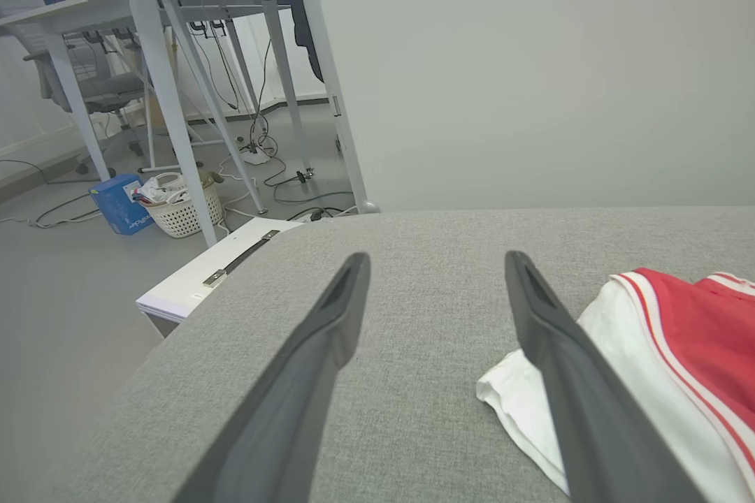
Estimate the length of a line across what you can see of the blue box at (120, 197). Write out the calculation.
Actual span ≈ 21.1 cm
Opposite edges: (111, 179), (137, 231)
Apparent span = sqrt((137 - 111)^2 + (231 - 179)^2) = 58 px
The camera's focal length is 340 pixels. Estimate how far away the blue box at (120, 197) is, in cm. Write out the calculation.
Depth = focal length * actual span / apparent span = 340 * 21.1 / 58 = 123.7 cm
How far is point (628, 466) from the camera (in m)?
0.05
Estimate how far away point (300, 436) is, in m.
0.06
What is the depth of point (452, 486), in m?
0.17
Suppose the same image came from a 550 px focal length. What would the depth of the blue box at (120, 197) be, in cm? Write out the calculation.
Depth = focal length * actual span / apparent span = 550 * 21.1 / 58 = 200.1 cm
